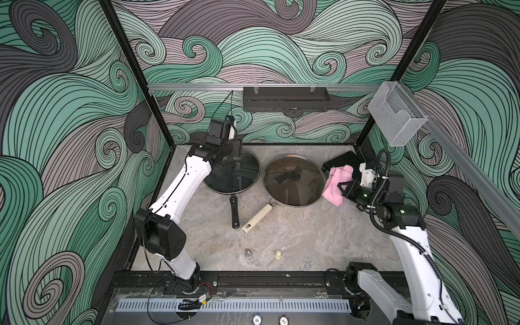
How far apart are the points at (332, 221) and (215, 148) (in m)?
0.673
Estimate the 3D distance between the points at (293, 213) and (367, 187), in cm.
38.4
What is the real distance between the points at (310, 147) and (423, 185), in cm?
58.1
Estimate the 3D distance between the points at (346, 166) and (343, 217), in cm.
31.6
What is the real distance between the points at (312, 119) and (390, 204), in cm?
73.5
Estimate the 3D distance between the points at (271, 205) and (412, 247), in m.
0.515
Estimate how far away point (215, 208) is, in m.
0.959
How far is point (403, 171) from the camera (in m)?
0.911
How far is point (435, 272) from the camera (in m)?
0.407
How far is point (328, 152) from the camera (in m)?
1.198
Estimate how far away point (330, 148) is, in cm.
122.2
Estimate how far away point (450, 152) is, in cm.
65.8
